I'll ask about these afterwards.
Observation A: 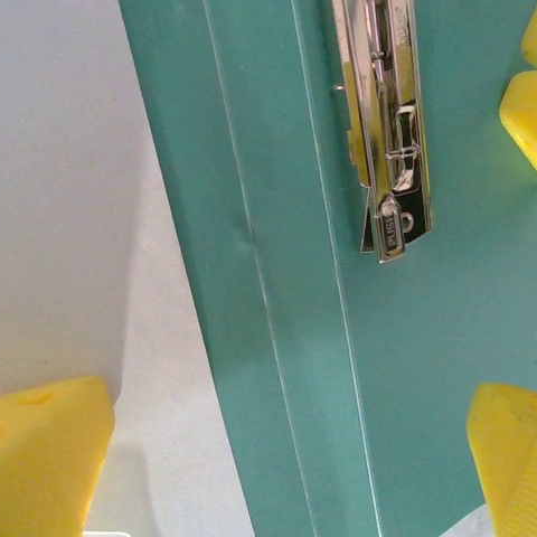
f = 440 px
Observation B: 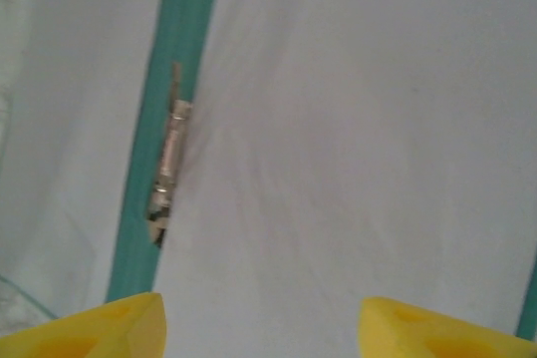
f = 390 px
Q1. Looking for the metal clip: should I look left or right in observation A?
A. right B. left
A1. A. right

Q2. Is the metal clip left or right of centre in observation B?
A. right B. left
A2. B. left

